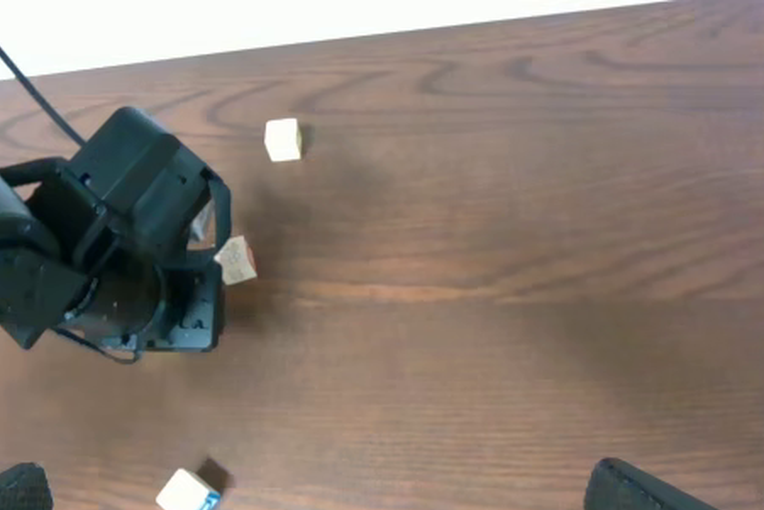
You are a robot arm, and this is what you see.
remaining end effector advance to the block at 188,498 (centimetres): 24
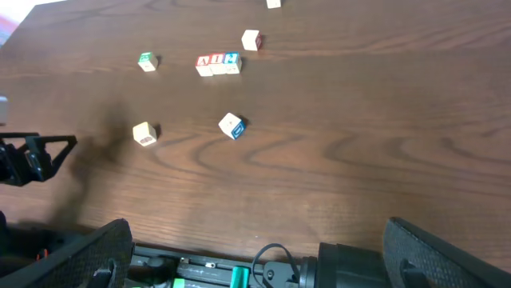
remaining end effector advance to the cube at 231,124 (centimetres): 35
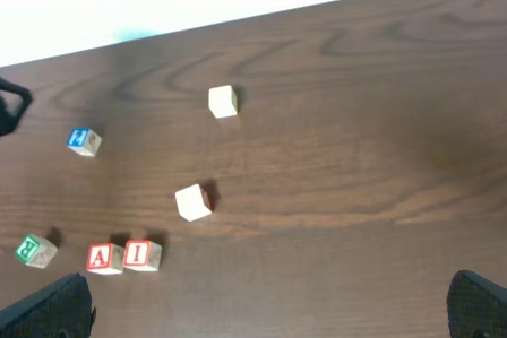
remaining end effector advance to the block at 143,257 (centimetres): 26
